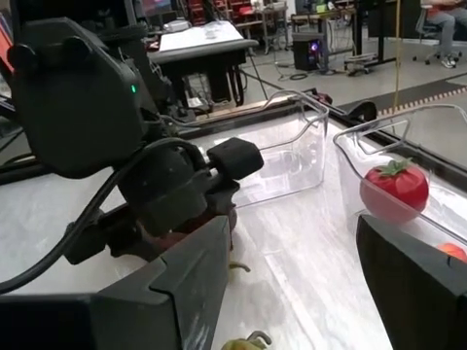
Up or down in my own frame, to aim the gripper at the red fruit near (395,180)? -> down
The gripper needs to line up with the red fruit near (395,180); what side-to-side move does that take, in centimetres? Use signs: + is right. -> +13.0
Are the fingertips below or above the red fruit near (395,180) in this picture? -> below
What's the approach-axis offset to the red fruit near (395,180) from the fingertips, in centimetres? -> 21.6
